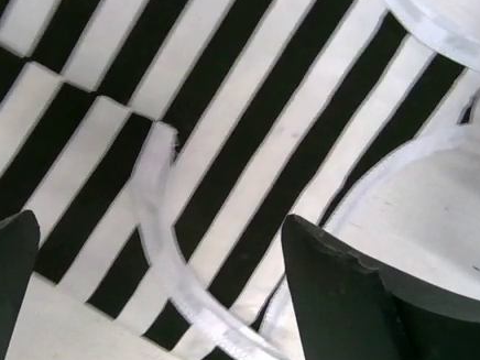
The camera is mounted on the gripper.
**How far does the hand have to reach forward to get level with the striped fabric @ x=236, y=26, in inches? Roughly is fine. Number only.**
5

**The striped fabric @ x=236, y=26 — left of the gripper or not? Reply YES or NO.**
NO

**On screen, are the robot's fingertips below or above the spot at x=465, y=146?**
below

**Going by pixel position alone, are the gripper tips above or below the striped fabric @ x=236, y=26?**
below

